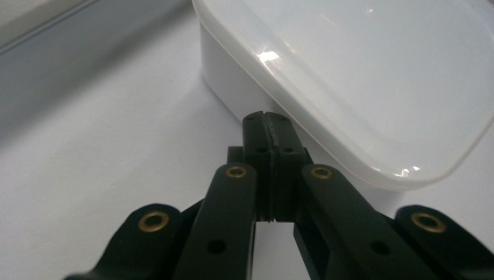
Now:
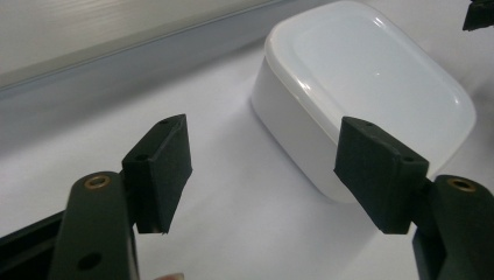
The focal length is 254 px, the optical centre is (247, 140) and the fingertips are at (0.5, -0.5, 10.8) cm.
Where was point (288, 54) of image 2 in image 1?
[235, 5]
